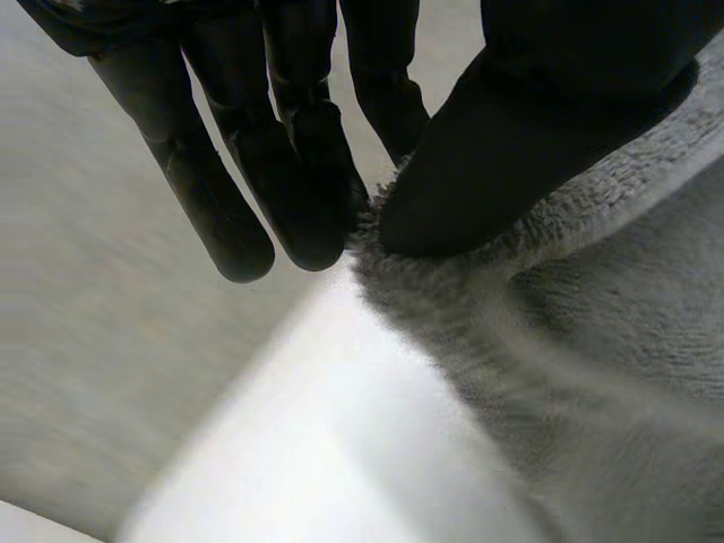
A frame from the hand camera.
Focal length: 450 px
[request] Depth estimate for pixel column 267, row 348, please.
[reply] 660 millimeters
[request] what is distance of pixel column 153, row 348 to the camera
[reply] 597 millimeters
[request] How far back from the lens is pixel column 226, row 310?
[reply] 635 millimeters
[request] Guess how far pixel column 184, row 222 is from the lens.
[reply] 594 millimeters
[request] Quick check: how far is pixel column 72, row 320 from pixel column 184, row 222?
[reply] 183 millimeters
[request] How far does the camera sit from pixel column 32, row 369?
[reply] 537 millimeters
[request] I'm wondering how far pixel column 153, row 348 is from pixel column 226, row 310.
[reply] 108 millimeters
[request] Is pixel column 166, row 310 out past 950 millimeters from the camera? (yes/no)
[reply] no
